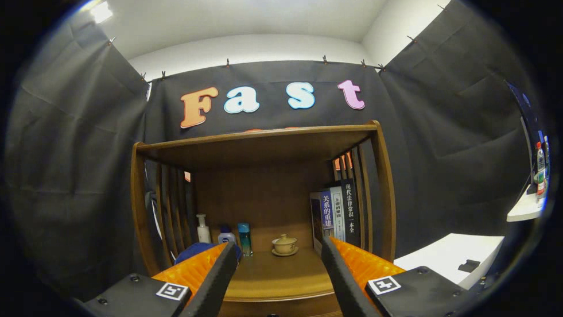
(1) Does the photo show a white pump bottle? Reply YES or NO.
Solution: YES
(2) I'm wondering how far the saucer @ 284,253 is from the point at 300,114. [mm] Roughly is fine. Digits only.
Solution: 1128
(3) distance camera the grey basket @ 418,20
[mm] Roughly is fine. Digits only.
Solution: no grey basket in this image
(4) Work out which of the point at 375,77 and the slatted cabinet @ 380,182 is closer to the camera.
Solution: slatted cabinet @ 380,182
